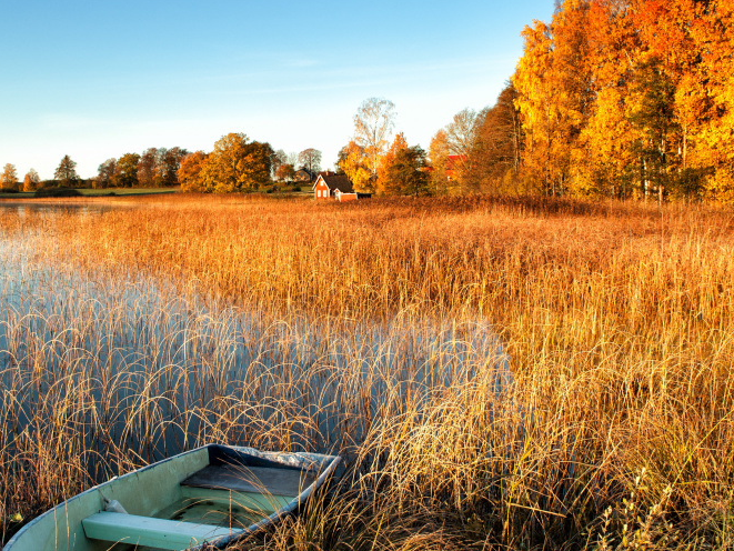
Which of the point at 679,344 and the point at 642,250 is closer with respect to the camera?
the point at 679,344

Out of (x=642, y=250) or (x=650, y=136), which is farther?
(x=650, y=136)

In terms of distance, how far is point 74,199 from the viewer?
57.2m

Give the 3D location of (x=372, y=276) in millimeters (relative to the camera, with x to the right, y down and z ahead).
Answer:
(56, 8, 9101)

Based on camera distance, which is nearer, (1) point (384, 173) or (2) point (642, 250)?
(2) point (642, 250)

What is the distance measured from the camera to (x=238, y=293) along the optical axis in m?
8.77

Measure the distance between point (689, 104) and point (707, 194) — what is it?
117 inches

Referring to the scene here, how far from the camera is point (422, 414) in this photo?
4312mm

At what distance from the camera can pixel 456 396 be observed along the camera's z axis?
415 cm

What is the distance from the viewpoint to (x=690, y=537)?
288 centimetres

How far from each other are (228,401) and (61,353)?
2230 mm

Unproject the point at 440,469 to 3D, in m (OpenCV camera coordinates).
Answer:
(0.41, 1.12, 3.52)

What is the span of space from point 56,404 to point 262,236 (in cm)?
835

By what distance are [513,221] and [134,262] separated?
8.29 meters

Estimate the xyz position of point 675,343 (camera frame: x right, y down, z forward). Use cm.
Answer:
(265, 59, 552)

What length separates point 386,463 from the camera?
139 inches

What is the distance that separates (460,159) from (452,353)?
41000mm

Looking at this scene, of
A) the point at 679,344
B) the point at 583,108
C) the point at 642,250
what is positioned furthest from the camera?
the point at 583,108

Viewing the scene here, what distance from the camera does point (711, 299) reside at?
263 inches

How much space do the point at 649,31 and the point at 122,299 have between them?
19.2 meters

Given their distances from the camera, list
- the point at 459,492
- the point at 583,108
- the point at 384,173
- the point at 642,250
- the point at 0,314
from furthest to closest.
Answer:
the point at 384,173 → the point at 583,108 → the point at 642,250 → the point at 0,314 → the point at 459,492

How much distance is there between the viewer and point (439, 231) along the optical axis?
40.9 ft

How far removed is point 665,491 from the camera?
2984mm
